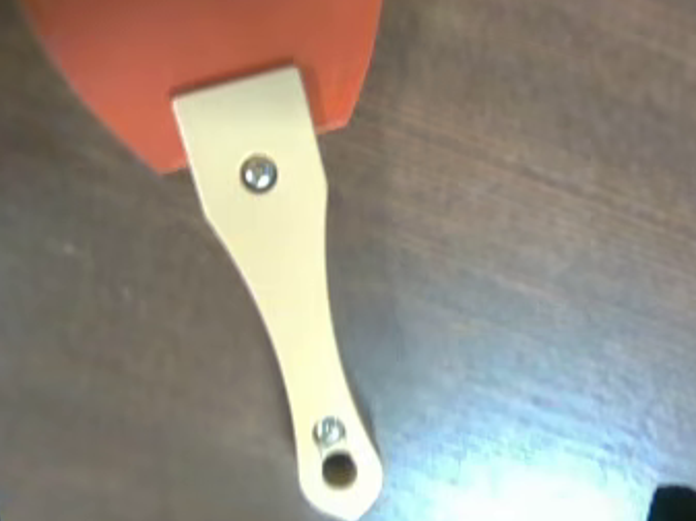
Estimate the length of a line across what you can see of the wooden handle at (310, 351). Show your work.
Physical size ≈ 12.8 cm
Endpoints: (234, 82), (358, 517)
Size in pixels = √((358 − 234)² + (517 − 82)²) = 452 px
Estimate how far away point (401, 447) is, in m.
0.21
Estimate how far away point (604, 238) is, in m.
0.20
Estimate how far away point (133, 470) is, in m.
0.21
